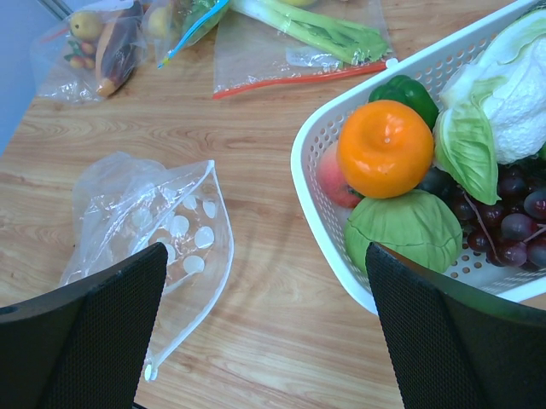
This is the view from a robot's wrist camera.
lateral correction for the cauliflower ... right: 16.4 centimeters
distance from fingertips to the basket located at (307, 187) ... 18.3 centimeters
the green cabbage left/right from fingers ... right: 10.8 centimeters
